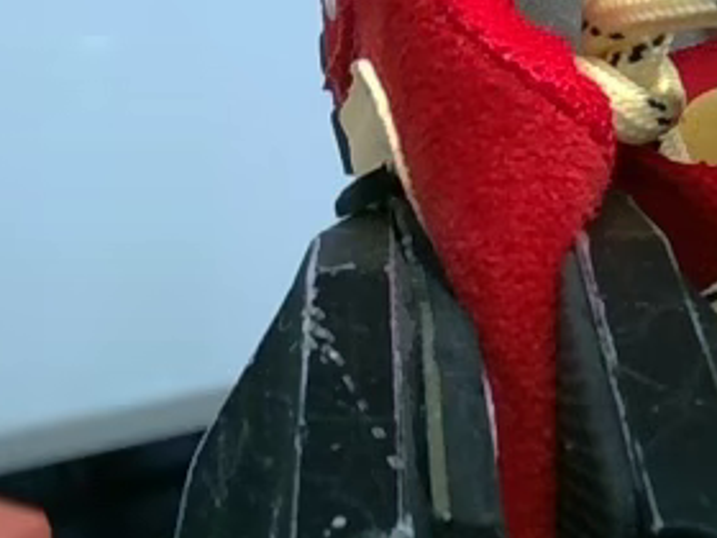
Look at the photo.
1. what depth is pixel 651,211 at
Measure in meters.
Pixel 651,211 sits about 0.088 meters away.
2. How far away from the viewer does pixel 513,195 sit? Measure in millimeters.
Around 72 millimeters.
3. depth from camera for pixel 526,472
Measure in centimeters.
7.4 centimeters or so.
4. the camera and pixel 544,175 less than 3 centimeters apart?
Nope
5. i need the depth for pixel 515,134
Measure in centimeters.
The depth is 7.2 centimeters.
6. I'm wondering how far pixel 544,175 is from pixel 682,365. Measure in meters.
Looks like 0.016 meters.
